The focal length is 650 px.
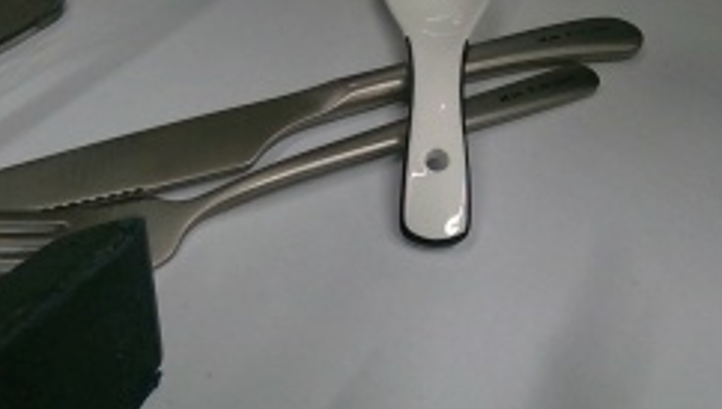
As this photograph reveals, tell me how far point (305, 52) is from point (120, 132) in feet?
0.20

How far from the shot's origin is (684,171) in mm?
181

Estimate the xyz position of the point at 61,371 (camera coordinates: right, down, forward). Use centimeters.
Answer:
(-3.0, 1.7, 6.7)

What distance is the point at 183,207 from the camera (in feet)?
0.54

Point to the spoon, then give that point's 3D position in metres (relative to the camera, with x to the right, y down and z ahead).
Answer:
(434, 19), at (0.023, -0.058, 0.201)

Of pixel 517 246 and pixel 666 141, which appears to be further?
pixel 666 141

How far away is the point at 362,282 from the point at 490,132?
0.06 meters

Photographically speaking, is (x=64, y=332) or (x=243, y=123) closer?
(x=64, y=332)

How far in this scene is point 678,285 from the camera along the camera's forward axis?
15.7 centimetres

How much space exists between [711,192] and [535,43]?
0.07m

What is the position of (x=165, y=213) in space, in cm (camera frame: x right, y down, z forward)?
(-4.7, 0.2, 16.3)

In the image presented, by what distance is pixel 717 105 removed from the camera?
0.651 feet

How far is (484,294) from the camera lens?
15.5 cm

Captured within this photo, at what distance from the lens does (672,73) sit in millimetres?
207

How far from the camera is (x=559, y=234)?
0.544 ft

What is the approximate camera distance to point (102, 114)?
0.19m

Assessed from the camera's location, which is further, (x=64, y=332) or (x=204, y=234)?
(x=204, y=234)

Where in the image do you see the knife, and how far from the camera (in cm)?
(156,150), 17.5 cm

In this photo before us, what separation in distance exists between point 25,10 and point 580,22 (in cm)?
17.4
